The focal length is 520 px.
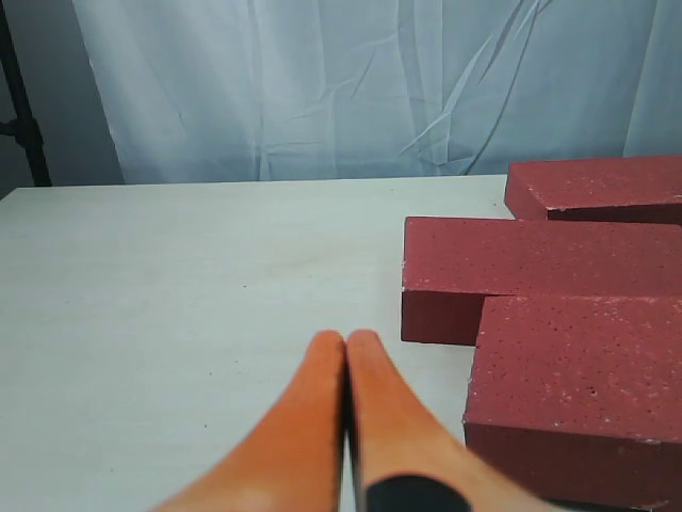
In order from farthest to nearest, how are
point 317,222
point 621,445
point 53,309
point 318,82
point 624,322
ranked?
point 318,82, point 317,222, point 53,309, point 624,322, point 621,445

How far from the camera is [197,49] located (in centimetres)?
65.1

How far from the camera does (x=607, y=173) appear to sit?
0.564m

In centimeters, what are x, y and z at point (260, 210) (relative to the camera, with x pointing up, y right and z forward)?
(2.6, -9.4, 62.5)

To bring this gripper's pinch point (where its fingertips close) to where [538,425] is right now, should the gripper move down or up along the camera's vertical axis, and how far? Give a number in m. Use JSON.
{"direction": "down", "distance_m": 0.064}

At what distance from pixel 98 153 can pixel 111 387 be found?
17.62 inches

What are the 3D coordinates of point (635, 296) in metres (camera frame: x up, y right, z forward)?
(-0.045, 0.206, 0.369)

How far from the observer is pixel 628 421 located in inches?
10.31

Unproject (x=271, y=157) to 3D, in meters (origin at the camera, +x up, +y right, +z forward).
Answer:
(0.102, -0.093, 0.714)

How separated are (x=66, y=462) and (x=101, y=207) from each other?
1.268 ft

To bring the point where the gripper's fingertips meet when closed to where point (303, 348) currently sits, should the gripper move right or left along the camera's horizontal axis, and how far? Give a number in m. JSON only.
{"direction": "left", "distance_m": 0.030}

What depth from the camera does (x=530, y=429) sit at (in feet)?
0.861

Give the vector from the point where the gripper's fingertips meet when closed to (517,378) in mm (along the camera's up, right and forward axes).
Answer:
(-49, 97, 174)

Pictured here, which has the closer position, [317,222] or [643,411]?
[643,411]

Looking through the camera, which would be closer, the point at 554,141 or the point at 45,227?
the point at 45,227

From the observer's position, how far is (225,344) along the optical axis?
1.357ft

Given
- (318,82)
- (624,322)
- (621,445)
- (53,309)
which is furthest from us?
(318,82)

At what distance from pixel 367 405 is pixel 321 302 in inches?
14.80

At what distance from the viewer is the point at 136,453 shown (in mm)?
327

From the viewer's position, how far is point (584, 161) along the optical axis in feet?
1.948

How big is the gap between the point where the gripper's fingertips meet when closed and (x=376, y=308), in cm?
33.1

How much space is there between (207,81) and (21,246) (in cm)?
28.8

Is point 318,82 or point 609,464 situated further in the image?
point 318,82

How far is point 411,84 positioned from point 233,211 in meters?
0.271

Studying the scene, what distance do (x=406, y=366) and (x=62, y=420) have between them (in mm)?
237

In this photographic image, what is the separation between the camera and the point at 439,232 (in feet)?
1.514

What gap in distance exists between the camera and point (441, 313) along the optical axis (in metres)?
0.390
